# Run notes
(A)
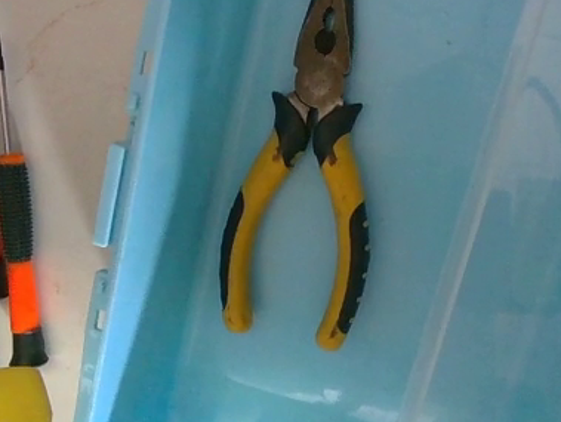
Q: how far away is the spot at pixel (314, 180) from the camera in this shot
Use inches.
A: 9.1 inches.
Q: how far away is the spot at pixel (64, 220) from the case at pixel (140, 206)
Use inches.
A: 3.8 inches.
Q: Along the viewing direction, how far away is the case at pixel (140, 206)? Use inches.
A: 7.2 inches.
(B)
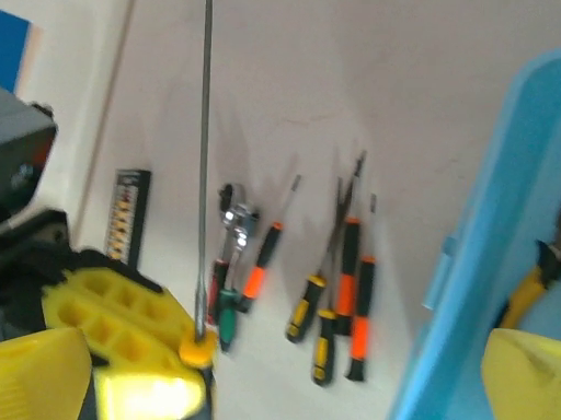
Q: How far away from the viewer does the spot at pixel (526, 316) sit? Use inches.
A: 10.4 inches.
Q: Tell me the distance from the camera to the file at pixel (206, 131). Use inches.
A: 20.2 inches.
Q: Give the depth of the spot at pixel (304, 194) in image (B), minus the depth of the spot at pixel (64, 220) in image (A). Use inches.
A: 5.5 inches.
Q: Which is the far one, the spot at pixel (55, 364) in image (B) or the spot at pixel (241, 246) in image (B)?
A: The spot at pixel (241, 246) in image (B).
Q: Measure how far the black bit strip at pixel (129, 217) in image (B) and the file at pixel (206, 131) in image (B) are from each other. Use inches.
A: 6.7 inches.
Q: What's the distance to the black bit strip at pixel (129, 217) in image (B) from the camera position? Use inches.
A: 23.0 inches.
